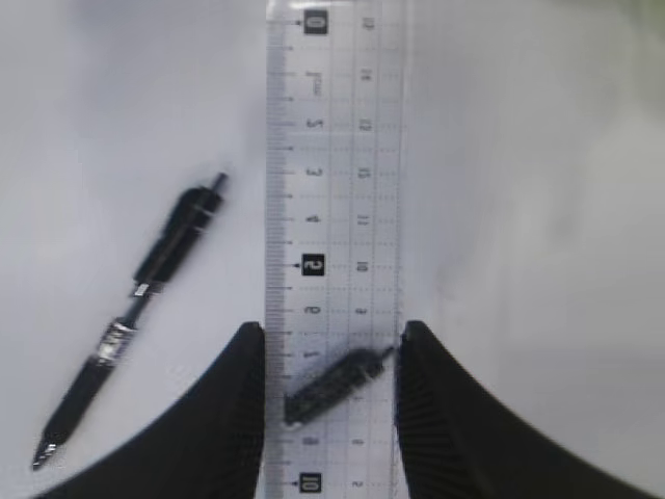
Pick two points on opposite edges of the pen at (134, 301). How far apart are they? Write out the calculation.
True size ≈ 14.4 cm
Edges: (33, 458), (218, 174)
Apparent size = √((218 − 33)² + (458 − 174)²) = 339 px
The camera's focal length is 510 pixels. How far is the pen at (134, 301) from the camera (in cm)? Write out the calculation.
Distance = focal length × true size / apparent size = 510 × 14.4 / 339 = 21.7 cm
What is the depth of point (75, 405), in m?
0.22
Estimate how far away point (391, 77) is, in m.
0.12
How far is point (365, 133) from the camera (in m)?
0.12
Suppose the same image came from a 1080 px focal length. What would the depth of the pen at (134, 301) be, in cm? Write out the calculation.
Distance = focal length × true size / apparent size = 1080 × 14.4 / 339 = 45.9 cm
